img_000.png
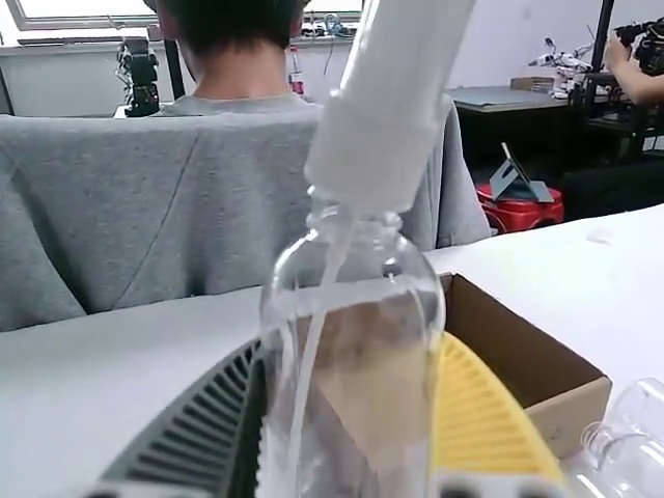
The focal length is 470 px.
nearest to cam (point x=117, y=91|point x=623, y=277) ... Point x=623, y=277
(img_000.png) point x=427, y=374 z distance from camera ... 10.5 centimeters
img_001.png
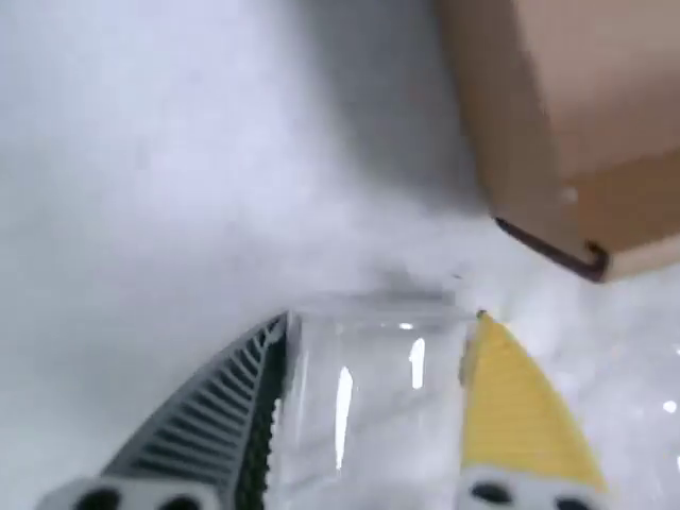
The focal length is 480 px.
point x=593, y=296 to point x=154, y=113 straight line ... 13.6 centimeters
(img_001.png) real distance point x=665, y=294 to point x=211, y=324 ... 13.5 centimeters
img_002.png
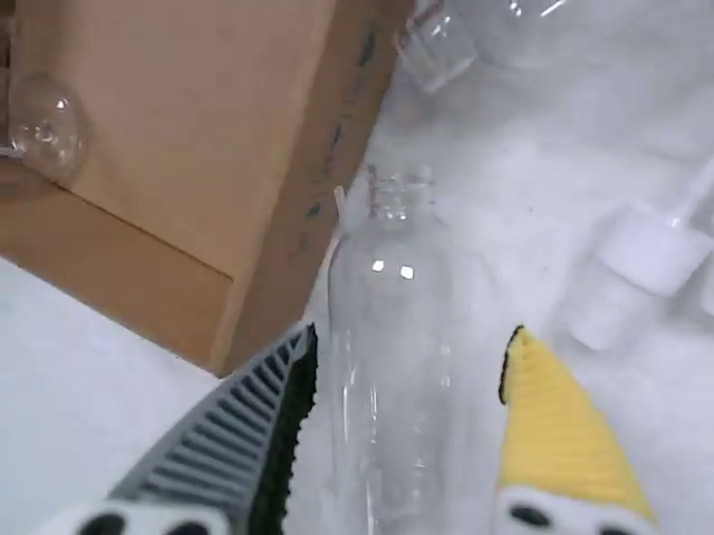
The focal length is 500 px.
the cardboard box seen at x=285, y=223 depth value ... 13.9 centimeters
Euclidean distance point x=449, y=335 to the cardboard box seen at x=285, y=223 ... 7.3 centimeters
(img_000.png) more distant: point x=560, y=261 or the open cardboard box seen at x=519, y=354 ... Point x=560, y=261
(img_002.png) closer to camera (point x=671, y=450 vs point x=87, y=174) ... Point x=671, y=450
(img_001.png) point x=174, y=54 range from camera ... 12.8 centimeters
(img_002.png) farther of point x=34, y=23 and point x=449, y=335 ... Point x=34, y=23
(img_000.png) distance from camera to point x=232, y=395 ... 10.2 centimeters
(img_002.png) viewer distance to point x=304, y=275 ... 17.4 centimeters
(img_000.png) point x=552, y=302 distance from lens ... 44.3 centimeters
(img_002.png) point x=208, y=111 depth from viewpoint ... 18.8 centimeters
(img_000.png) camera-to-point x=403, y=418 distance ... 10.4 centimeters
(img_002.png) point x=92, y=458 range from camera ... 24.6 centimeters
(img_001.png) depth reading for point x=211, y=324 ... 13.9 centimeters
